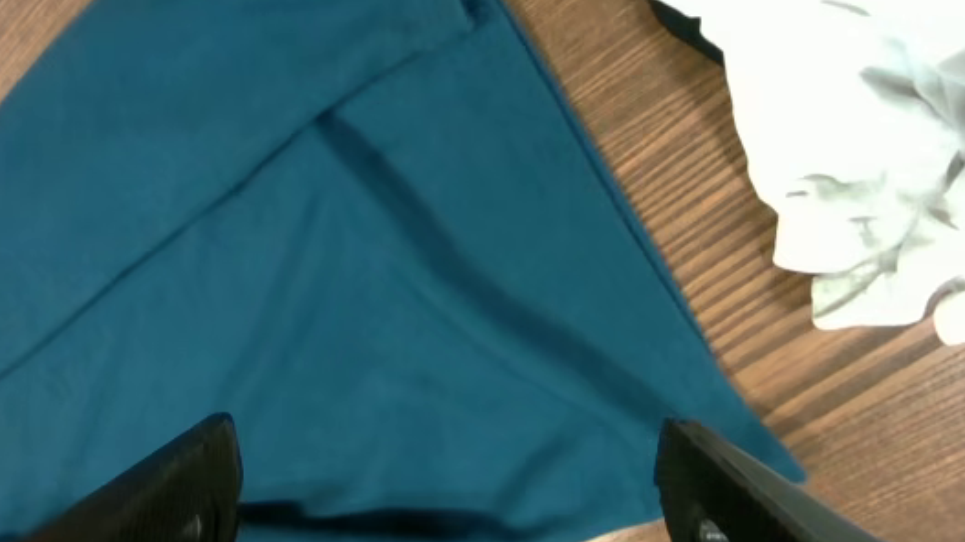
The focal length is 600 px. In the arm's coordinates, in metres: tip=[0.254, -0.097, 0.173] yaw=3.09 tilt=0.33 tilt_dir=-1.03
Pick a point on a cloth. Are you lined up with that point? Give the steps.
Cloth: at (273, 220)
Where the gripper would land: (538, 242)
Offset right in the image ≈ -0.133 m
Offset up in the image ≈ 0.005 m
Image right, in the arm's axes = (cos(yaw), sin(yaw)) = (cos(3.09), sin(3.09)) = (-0.999, 0.052)
Image up, in the arm's axes = (-sin(yaw), cos(yaw)) = (-0.052, -0.999)
Move = offset right · image right + offset up · image up = -0.133 · (-0.999, 0.052) + 0.005 · (-0.052, -0.999) = (0.133, -0.012) m
Goal = tip + move = (0.254, -0.097) + (0.133, -0.012) = (0.387, -0.109) m
Length of the move = √(0.133² + (-0.012)²) = 0.134 m
Lined up (within 0.02 m)? 0.134 ≥ 0.02, so no
